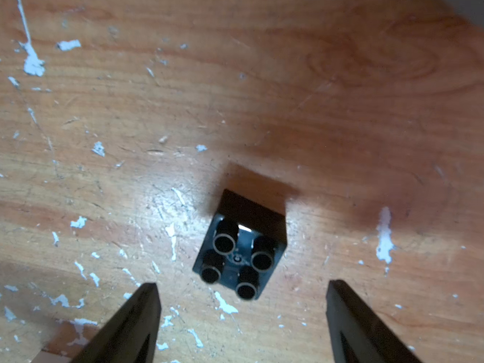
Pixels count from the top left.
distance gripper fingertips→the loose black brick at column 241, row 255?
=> 0.014 m
